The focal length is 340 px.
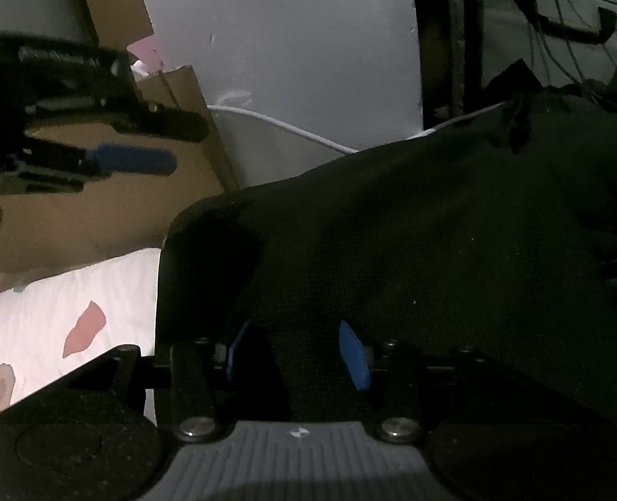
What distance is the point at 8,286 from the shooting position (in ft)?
1.54

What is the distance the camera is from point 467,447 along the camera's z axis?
4.8cm

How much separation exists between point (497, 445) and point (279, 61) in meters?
0.31

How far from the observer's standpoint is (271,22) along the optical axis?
0.814 ft

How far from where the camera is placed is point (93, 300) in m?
0.35

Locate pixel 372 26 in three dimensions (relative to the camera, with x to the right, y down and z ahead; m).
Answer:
(0.057, -0.196, 0.252)

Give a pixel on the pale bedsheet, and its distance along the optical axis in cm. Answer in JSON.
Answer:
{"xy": [52, 326], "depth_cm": 34.2}

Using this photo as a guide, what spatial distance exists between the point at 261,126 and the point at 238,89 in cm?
4.3

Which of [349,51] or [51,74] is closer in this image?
[51,74]

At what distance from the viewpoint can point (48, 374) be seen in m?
0.29

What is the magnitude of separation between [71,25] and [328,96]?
543 millimetres

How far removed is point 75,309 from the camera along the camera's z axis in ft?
1.16

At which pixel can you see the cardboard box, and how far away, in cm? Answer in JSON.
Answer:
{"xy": [130, 211], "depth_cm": 34.6}

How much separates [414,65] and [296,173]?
0.16m

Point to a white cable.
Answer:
(287, 128)

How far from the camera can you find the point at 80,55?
0.308 feet

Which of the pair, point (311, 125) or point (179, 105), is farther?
point (311, 125)

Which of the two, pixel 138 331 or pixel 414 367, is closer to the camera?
pixel 414 367

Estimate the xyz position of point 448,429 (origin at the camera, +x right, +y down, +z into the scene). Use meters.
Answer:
(0.026, 0.033, 0.053)

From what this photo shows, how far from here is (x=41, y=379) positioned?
283mm
